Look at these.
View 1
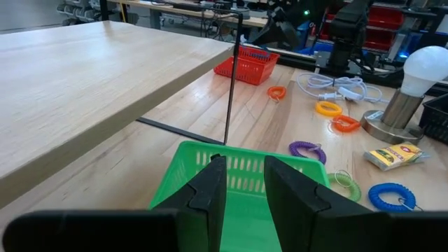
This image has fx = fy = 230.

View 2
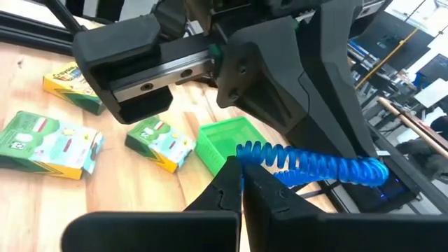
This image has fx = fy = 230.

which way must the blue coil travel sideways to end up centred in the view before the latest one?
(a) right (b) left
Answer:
(b)
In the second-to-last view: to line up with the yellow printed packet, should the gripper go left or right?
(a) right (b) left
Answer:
(a)
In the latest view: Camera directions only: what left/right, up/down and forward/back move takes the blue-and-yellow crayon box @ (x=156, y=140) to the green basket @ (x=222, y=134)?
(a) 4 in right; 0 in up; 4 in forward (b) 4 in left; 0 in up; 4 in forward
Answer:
(a)
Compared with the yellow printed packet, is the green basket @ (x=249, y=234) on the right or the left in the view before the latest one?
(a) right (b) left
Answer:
(b)
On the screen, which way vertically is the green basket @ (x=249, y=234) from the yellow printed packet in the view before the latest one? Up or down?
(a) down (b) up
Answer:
(a)
